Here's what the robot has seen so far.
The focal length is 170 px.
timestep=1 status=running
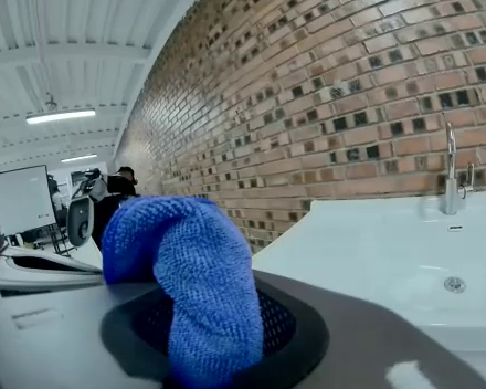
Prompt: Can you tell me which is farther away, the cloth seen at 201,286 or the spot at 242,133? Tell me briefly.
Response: The spot at 242,133 is further.

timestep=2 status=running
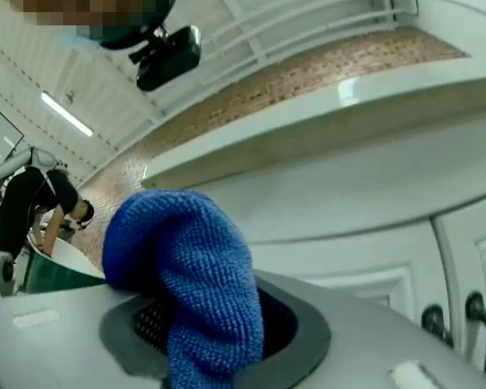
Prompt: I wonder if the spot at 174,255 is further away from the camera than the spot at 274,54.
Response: no

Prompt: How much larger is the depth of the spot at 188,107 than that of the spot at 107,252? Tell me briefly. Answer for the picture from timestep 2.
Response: Something like 182.6 cm.

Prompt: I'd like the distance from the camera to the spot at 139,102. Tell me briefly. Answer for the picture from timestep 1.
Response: Maybe 201.1 cm.

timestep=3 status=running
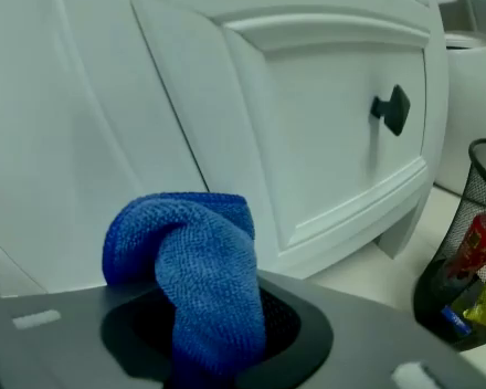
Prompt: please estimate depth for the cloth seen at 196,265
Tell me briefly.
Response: I'd estimate 5.7 cm.

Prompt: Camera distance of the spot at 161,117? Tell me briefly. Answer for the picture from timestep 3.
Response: Approximately 7.0 cm.

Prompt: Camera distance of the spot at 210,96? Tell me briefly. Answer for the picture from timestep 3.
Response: 7.2 cm from the camera.

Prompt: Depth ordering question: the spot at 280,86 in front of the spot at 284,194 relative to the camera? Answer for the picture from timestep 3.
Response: yes

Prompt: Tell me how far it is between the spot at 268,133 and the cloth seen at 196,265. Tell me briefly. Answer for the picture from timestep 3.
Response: I'd say 7.6 cm.

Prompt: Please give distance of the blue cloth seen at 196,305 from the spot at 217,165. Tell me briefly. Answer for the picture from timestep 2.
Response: Best guess: 17.2 cm.

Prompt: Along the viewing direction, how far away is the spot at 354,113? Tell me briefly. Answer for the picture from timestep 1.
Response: About 52.6 cm.

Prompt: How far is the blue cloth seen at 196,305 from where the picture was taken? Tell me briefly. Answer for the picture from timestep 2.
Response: About 5.4 cm from the camera.

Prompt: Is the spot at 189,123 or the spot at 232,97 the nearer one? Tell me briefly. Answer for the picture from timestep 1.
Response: Should be the spot at 232,97.

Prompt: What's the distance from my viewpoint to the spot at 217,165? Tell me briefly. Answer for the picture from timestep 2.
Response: The camera is 20.6 cm from the spot at 217,165.

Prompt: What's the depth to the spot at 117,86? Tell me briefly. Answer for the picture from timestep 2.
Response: I'd estimate 177.2 cm.

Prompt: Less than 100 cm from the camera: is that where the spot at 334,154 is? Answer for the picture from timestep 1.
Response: yes

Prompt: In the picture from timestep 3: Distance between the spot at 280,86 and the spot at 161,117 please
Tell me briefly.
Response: Close to 6.4 cm.

